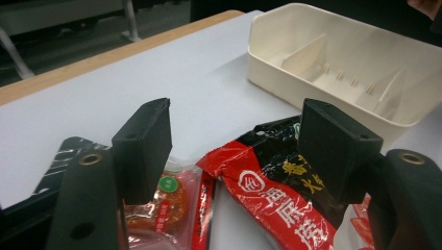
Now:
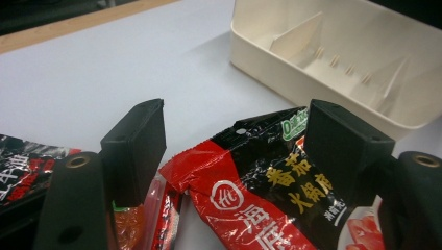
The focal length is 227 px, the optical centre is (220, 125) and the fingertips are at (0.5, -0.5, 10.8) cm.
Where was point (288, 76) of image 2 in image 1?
[298, 89]
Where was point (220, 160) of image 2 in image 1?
[245, 154]
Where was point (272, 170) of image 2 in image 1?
[287, 163]
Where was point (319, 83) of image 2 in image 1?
[326, 94]
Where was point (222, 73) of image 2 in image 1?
[241, 88]
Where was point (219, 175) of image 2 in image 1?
[244, 166]
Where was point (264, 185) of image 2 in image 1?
[281, 175]
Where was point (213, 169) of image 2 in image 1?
[239, 161]
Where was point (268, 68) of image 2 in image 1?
[280, 82]
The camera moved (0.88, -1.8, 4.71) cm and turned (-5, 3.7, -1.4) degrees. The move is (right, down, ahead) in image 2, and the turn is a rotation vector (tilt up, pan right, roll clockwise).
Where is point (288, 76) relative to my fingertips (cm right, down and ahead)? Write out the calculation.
Match in image 1: (298, 89)
Lens distortion: small
Corrected for the turn = (298, 89) rotated by (5, -3.7, 1.4) degrees = (284, 71)
Disparity in y = 71 − 76 = -5 px, too small to triangulate
Depth ≈ 24.7 cm
Right of the camera = (x − centre x) × depth ÷ focal length = (288 − 220) × 24.7 ÷ 227 = 7.4 cm
Down from the camera = (y − centre y) × depth ÷ focal length = (76 − 125) × 24.7 ÷ 227 = -5.3 cm
From the fingertips = (right, down, depth) − fingertips = (7.4, -5.3, 24.7) − (0.5, -0.5, 10.8) = (6.9, -4.8, 13.9) cm
Between the fingers? no
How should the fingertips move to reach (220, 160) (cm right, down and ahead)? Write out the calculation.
Match in image 1: (245, 154)
Lens distortion: small
Corrected for the turn = (245, 154) rotated by (5, -3.7, 1.4) degrees = (230, 134)
Disparity in y = 134 − 160 = -26 px
Pixels from centre = 134 − 125 = 9 px
Depth = (focal length × move down − pixels from centre × move ahead) ÷ disparity = (227 × (-1.8) − 9 × 4.71) ÷ (-26) = (-408.6 − 42.39) ÷ (-26) = -450.99 ÷ (-26) = 17.3 cm
Right of the camera = (x − centre x) × depth ÷ focal length = (220 − 220) × 17.3 ÷ 227 = 0.0 cm
Down from the camera = (y − centre y) × depth ÷ focal length = (160 − 125) × 17.3 ÷ 227 = 2.7 cm
From the fingertips = (right, down, depth) − fingertips = (0.0, 2.7, 17.3) − (0.5, -0.5, 10.8) = (-0.5, 3.2, 6.5) cm
Between the fingers? no
